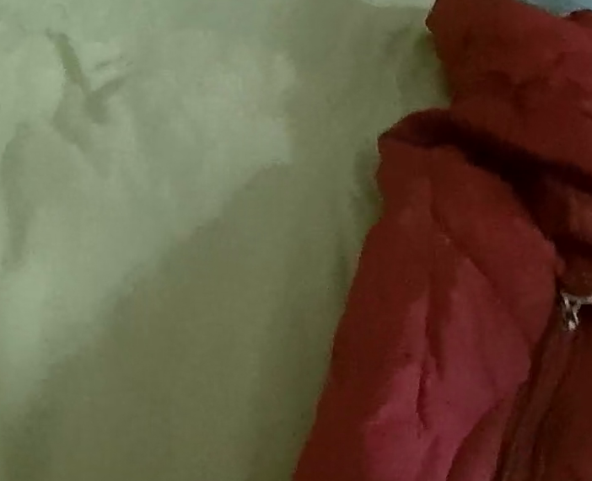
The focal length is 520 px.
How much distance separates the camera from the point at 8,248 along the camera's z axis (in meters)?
0.198

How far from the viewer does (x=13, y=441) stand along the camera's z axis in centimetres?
15.1

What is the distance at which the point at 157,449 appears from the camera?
0.157m

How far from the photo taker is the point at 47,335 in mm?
177

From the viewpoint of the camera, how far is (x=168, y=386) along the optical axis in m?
0.174

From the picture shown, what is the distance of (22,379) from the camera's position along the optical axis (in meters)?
0.165

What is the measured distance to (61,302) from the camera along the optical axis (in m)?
0.187

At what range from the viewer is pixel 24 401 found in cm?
16.0

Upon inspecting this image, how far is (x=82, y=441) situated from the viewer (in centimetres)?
15.6
